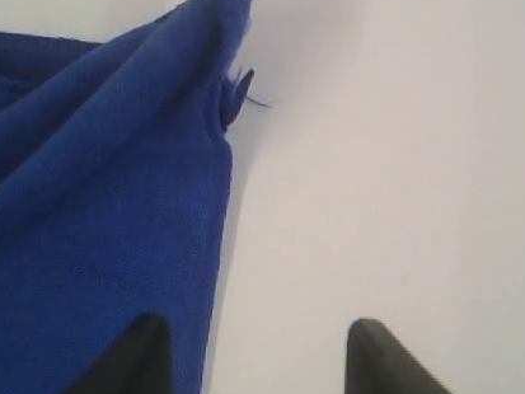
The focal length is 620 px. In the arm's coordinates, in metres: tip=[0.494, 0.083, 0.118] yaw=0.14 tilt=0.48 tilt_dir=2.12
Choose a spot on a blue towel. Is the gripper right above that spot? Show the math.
Blue towel: pixel (42, 179)
Where the gripper would land: (310, 309)
Offset right in the image ~ -0.100 m
Offset up in the image ~ 0.045 m
Image right, in the arm's axes = (cos(yaw), sin(yaw)) = (cos(0.14), sin(0.14)) = (0.990, 0.140)
Image up, in the arm's axes = (-sin(yaw), cos(yaw)) = (-0.140, 0.990)
Move = offset right * image right + offset up * image up = -0.100 * (0.990, 0.140) + 0.045 * (-0.140, 0.990) = (-0.105, 0.031) m
New position = tip + move = (0.494, 0.083) + (-0.105, 0.031) = (0.389, 0.114) m
Length of the move = sqrt((-0.105)**2 + 0.031**2) = 0.109 m
Lined up (within 0.02 m)? 0.109 >= 0.02, so no
